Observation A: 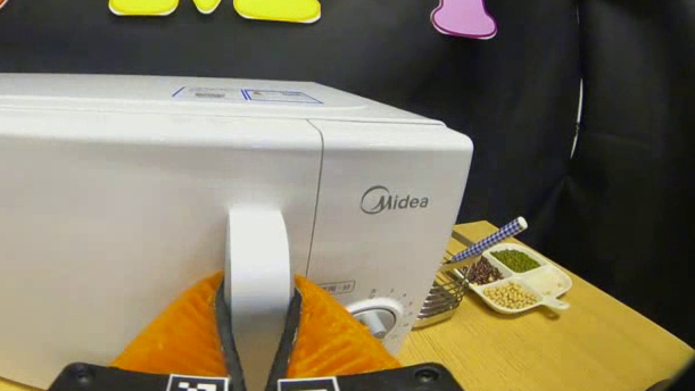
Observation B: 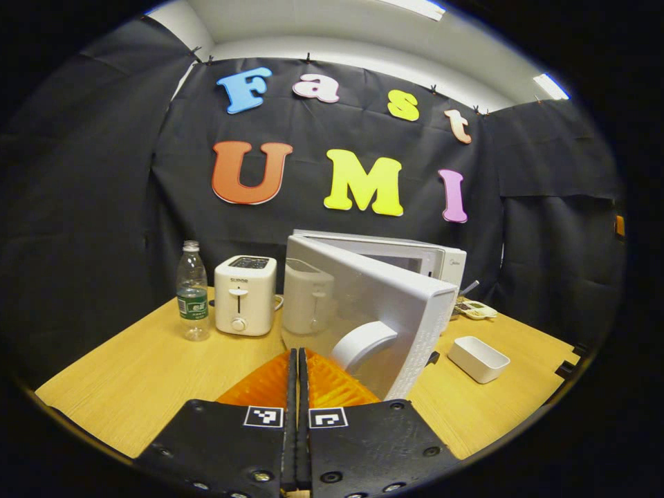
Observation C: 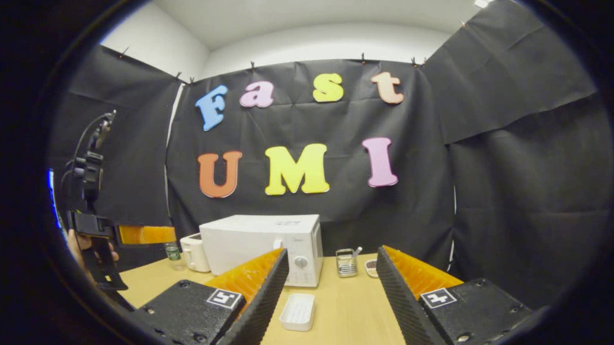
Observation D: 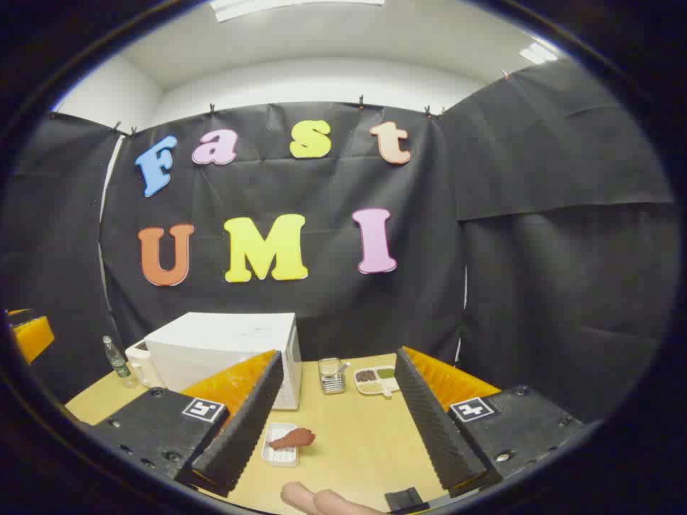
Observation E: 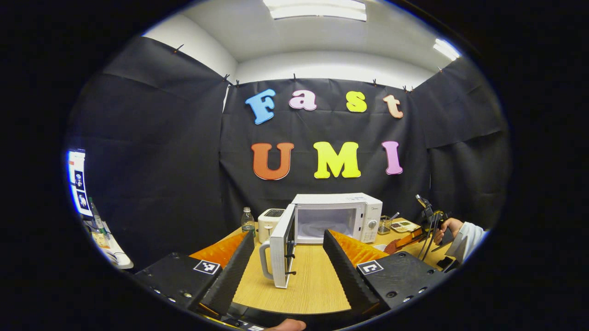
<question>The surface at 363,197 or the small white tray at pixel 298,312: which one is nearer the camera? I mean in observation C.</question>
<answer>small white tray at pixel 298,312</answer>
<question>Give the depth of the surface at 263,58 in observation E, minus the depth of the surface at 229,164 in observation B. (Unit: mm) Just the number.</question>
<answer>924</answer>
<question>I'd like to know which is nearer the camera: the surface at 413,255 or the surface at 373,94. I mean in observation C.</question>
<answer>surface at 413,255</answer>
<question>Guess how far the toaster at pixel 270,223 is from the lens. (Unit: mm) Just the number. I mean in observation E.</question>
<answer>593</answer>
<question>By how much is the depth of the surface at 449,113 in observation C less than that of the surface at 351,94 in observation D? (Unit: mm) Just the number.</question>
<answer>173</answer>
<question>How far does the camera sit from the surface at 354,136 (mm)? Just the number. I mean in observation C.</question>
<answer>1052</answer>
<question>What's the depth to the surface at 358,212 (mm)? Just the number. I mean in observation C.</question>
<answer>973</answer>
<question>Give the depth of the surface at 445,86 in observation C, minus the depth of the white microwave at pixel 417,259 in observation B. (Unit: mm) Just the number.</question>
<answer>394</answer>
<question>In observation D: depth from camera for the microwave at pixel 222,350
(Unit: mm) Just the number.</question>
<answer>441</answer>
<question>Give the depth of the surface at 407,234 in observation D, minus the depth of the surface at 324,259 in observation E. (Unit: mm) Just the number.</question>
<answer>541</answer>
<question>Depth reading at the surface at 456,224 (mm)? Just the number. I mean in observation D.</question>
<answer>1020</answer>
